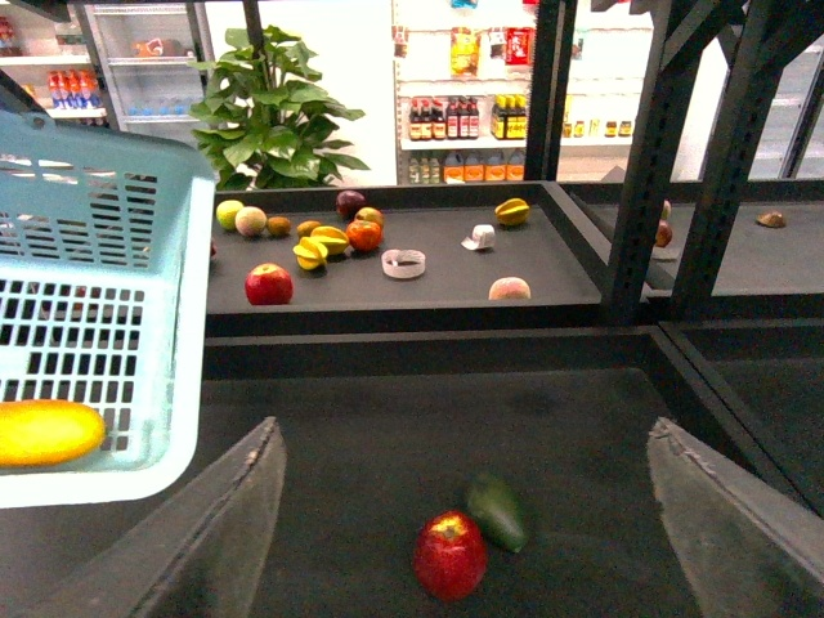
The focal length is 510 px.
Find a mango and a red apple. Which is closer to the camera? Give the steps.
Mango: at (45, 431), depth ≈ 41.6 cm
Red apple: at (449, 555), depth ≈ 49.5 cm
Compare the depths: 41.6 < 49.5
Answer: mango
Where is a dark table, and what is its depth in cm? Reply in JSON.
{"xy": [362, 417], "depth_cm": 76.0}
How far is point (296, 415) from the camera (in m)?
0.764
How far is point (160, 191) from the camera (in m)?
0.448
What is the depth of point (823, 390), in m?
0.785
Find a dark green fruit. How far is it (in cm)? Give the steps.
Position in the image: (496, 511)
Edges: (474, 479), (523, 548)
Span in the image = √((523 − 474)² + (548 − 479)²) = 85 px
Real span ≈ 9.0 cm
Distance = focal length × real span ÷ span in the image = 510 × 9.0 ÷ 85 = 54.0 cm
